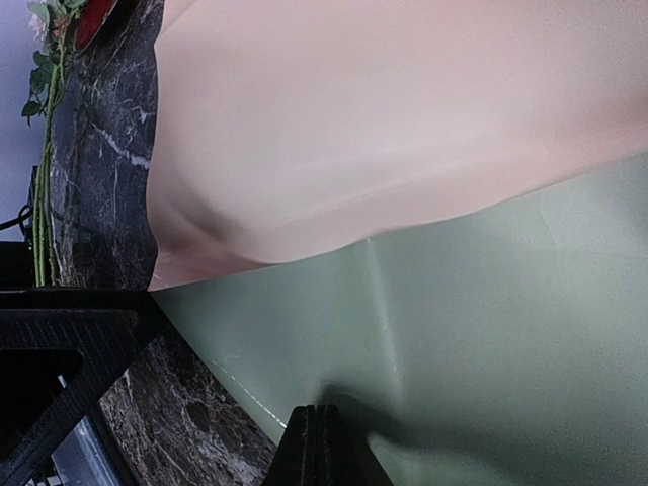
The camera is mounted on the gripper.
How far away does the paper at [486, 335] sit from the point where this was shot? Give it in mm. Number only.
67

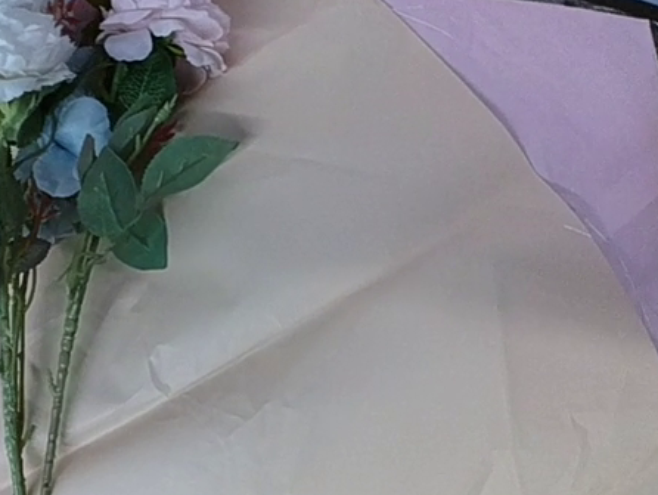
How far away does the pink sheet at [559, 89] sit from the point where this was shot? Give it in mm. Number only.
251

